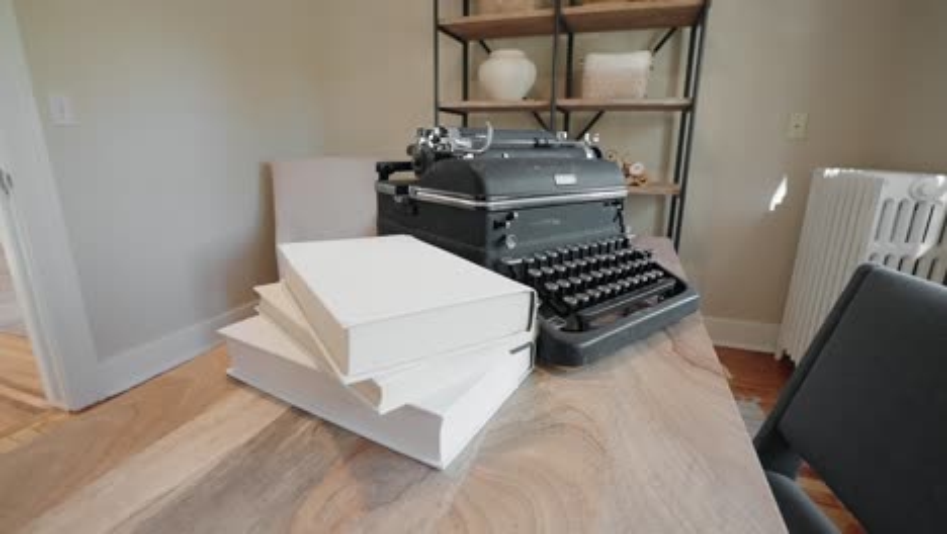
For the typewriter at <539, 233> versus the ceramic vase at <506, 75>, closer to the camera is the typewriter.
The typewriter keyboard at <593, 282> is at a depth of 2.4 ft.
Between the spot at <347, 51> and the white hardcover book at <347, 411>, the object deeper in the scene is the spot at <347, 51>.
